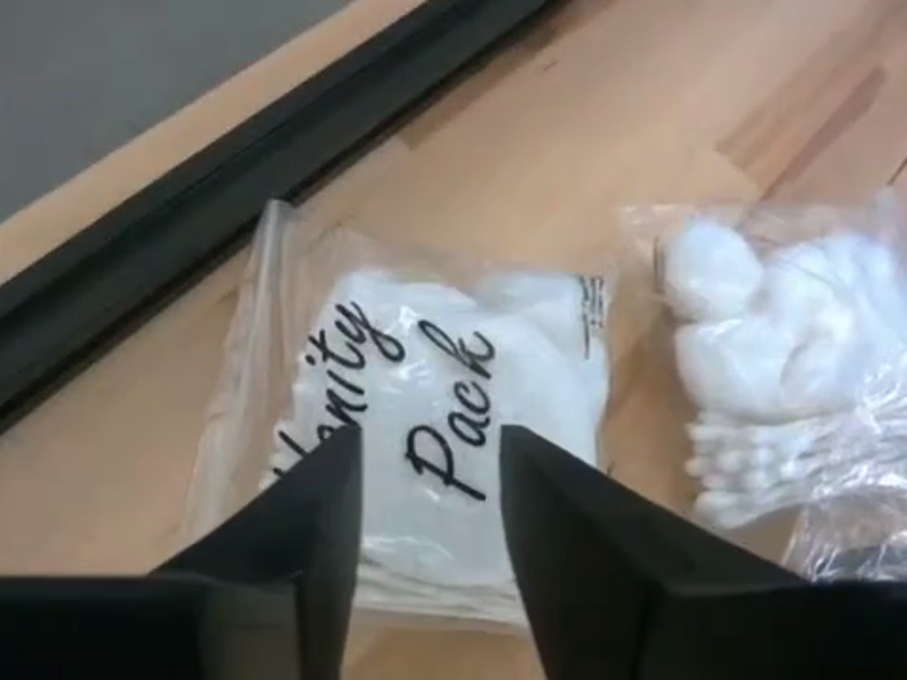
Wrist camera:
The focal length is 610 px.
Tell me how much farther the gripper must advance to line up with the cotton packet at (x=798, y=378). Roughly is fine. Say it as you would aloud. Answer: forty-three millimetres
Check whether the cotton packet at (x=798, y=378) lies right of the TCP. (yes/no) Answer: yes
